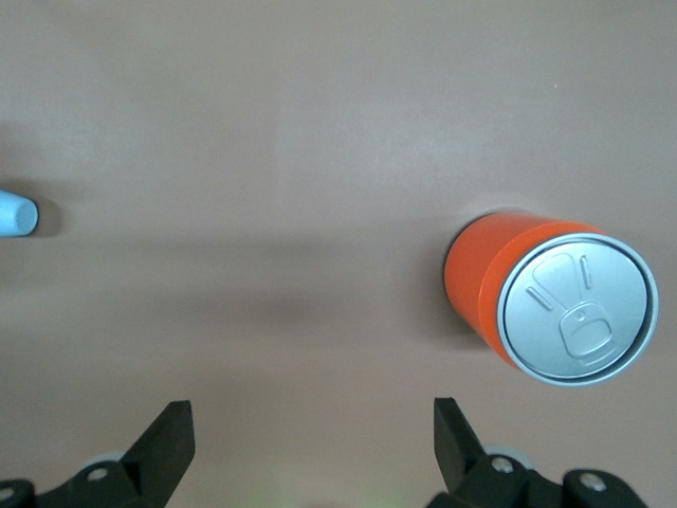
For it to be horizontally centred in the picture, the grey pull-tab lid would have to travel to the left.
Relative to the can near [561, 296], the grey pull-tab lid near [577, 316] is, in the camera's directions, 2 cm to the right, 2 cm down and 0 cm forward.
